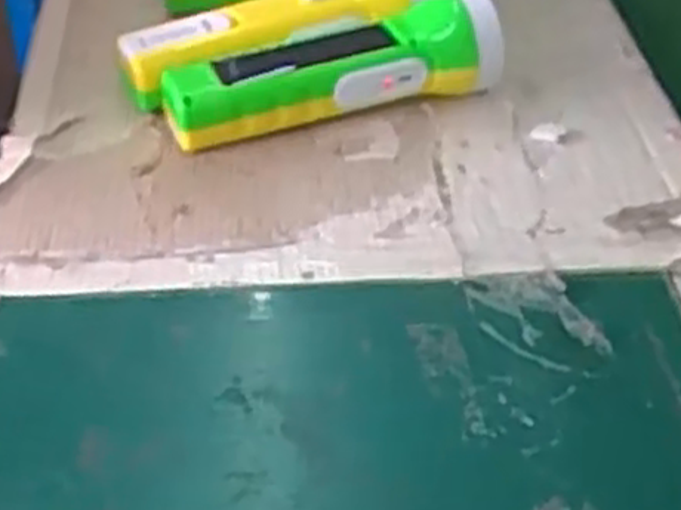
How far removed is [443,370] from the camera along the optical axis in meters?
0.441

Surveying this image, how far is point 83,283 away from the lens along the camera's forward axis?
475 mm

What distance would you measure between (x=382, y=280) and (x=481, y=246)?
4.7cm

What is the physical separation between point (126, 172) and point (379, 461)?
20.4cm

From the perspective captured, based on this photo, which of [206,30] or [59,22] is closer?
[206,30]

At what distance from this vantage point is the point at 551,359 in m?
0.446

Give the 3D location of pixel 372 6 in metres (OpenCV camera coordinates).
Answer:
(0.017, -0.131, 0.604)

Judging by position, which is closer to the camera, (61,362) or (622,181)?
(61,362)

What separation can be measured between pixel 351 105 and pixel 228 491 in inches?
9.21

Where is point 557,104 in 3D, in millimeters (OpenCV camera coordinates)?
(110, -77, 587)

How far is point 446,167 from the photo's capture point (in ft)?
1.787

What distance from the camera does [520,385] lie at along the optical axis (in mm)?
435

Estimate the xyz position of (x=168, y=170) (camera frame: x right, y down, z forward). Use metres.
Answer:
(-0.081, -0.040, 0.536)

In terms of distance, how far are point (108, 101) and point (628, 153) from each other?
0.257 meters

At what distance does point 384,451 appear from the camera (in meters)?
0.405

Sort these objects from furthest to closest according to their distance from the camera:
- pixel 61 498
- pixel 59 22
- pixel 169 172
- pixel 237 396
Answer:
pixel 59 22
pixel 169 172
pixel 237 396
pixel 61 498

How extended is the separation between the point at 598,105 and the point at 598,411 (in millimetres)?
206

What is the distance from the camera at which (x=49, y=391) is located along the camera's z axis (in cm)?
41.8

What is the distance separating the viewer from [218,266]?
0.481 metres

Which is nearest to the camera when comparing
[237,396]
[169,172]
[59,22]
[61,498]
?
[61,498]

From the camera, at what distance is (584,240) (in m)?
0.501

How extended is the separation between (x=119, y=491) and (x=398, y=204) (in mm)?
198

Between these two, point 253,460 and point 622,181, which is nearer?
point 253,460
